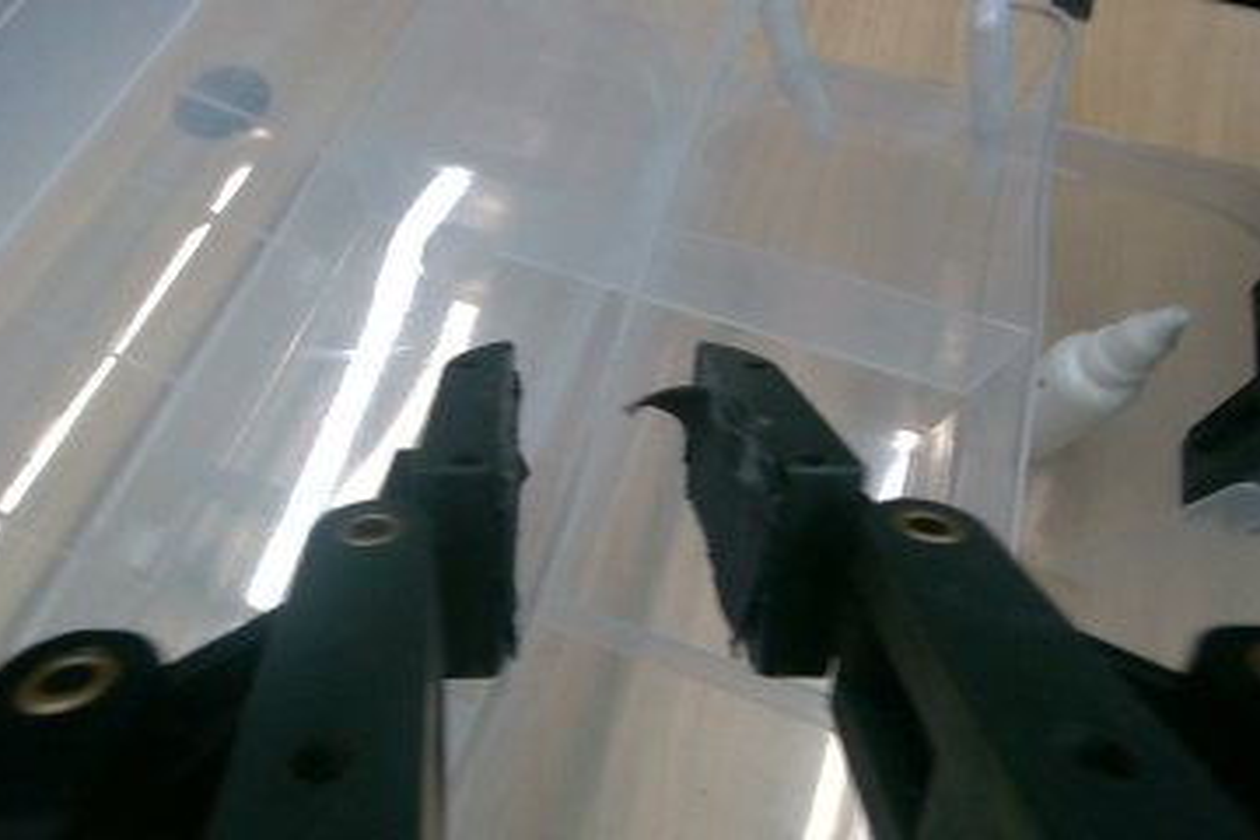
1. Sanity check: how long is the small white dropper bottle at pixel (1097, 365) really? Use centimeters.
Estimated 6 centimeters.
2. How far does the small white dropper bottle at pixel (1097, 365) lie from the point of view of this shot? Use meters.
It's about 0.24 meters away.
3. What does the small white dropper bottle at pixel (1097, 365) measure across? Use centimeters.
3 centimeters or so.
